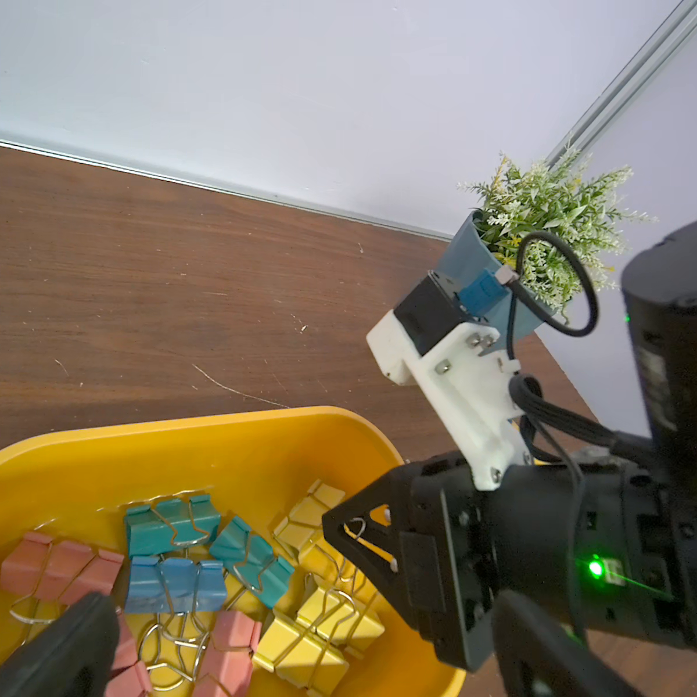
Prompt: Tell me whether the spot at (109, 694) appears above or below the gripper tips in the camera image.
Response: below

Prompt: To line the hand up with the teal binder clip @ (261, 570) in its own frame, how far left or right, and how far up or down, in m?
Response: 0.023 m left; 0.117 m down

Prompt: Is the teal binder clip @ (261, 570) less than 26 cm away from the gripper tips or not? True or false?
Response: true

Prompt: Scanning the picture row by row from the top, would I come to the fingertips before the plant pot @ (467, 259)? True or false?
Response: false

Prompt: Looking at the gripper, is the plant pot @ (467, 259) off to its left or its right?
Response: right

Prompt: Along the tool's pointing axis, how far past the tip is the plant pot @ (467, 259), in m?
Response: about 0.344 m

